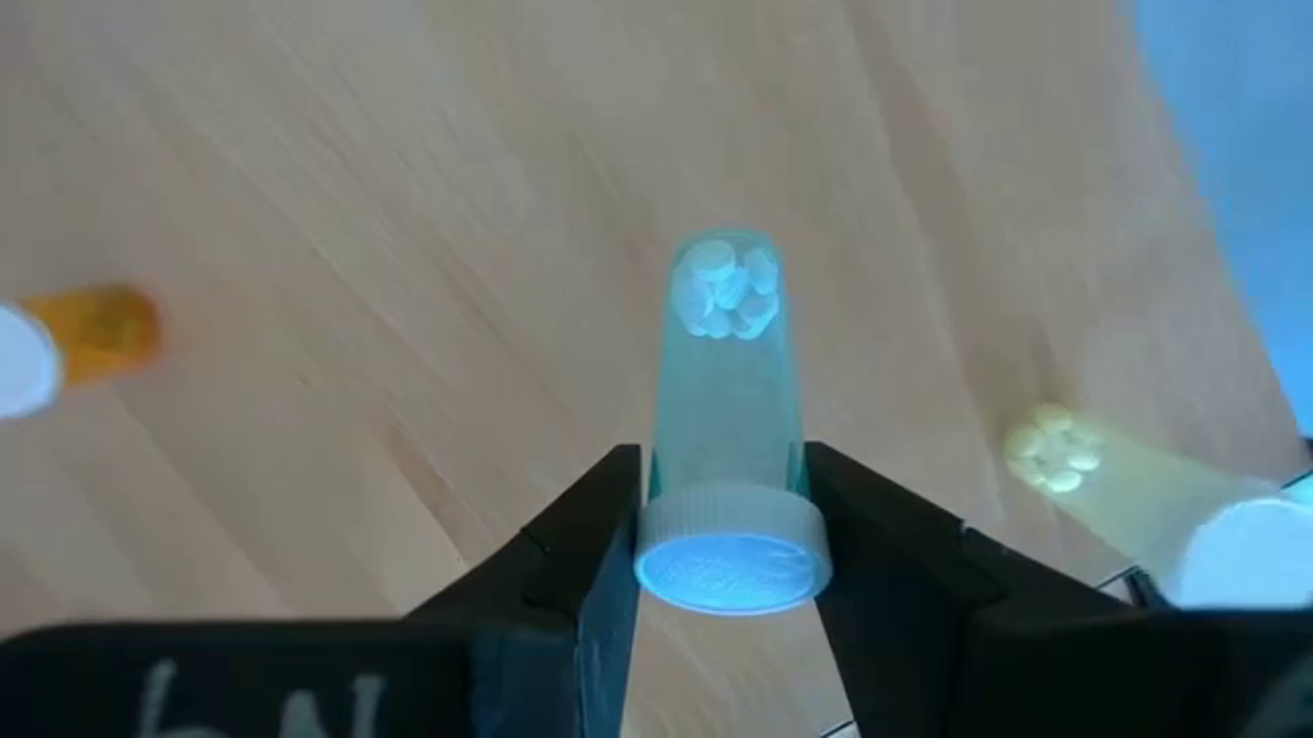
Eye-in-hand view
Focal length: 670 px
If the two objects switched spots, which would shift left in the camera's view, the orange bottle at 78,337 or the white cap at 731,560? the white cap
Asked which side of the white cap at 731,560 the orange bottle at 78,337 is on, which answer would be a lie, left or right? right
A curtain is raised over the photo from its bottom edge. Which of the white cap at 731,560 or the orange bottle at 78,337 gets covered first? the white cap
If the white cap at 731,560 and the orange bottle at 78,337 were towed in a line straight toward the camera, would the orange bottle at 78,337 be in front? no
